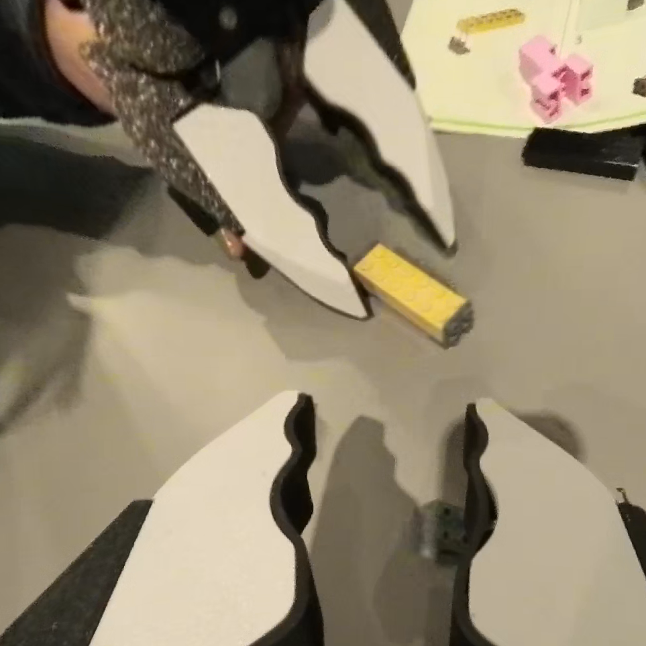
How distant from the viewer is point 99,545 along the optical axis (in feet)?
0.270

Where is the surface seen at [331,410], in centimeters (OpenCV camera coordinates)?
(0.4, 3.7, 21.4)

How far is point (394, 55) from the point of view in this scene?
0.216 meters

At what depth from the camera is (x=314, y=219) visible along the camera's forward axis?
0.706 ft

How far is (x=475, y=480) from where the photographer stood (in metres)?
0.092

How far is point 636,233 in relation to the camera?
226mm

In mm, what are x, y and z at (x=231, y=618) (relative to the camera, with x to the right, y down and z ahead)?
(-12, 40, 67)

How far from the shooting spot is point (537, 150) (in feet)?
0.827

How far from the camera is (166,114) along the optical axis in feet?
0.688

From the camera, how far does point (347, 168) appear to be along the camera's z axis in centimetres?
28.6

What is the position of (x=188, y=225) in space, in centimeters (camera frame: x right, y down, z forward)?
(-6.2, -4.2, 29.0)

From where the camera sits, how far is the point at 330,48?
21.4 centimetres
